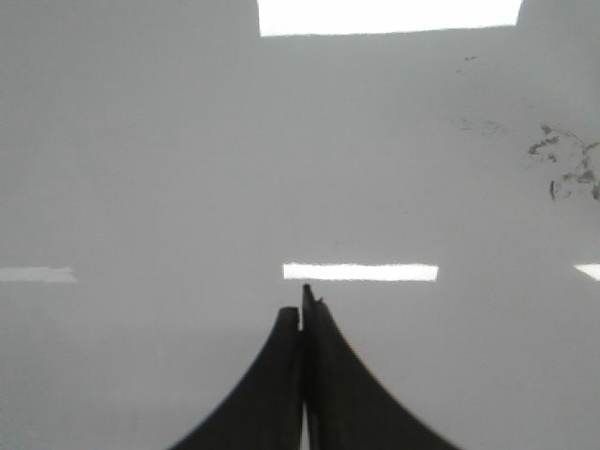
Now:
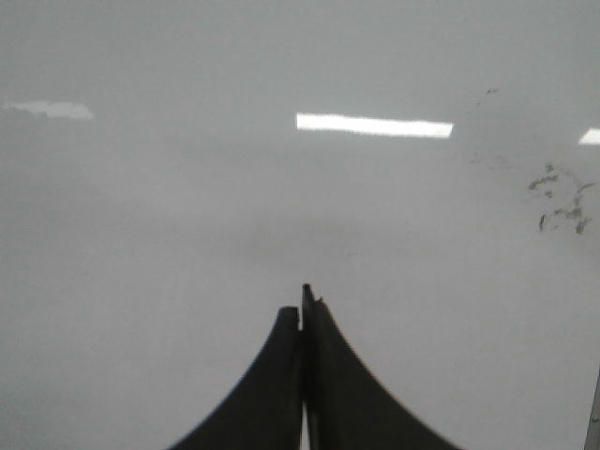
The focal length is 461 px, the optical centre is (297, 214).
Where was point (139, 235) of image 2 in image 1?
[95, 239]
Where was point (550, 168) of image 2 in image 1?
[547, 130]
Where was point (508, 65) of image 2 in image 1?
[481, 34]
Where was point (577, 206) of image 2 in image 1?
[586, 169]
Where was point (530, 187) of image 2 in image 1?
[530, 152]
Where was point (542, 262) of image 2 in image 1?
[564, 236]
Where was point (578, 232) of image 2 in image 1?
[595, 198]
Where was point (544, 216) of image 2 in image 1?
[553, 182]
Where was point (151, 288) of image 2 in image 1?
[104, 303]
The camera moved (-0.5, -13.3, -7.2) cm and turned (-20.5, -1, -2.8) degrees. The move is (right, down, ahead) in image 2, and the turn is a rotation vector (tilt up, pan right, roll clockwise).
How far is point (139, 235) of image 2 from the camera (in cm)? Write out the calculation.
In image 1: (95, 239)
Lens distortion: small
With the camera's turn undone = (95, 239) rotated by (20.5, 1, 2.8) degrees = (98, 60)
Shift in y = 60 − 235 = -175 px
Pixels from centre = 60 − 214 = -154 px
Depth = (focal length × move down − pixels from centre × move ahead) ÷ shift = (461 × (-13.3) − (-154) × (-7.2)) ÷ (-175) = (-6131.3 − 1108.8) ÷ (-175) = -7240.1 ÷ (-175) = 41.4 cm
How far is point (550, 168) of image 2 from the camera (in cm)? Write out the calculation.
In image 1: (547, 130)
Lens distortion: small
With the camera's turn undone = (547, 130) rotated by (20.5, 1, 2.8) degrees = (603, -48)
Shift in y = -48 − 168 = -216 px
Pixels from centre = -48 − 214 = -262 px
Depth = (focal length × move down − pixels from centre × move ahead) ÷ shift = (461 × (-13.3) − (-262) × (-7.2)) ÷ (-216) = (-6131.3 − 1886.4) ÷ (-216) = -8017.7 ÷ (-216) = 37.1 cm
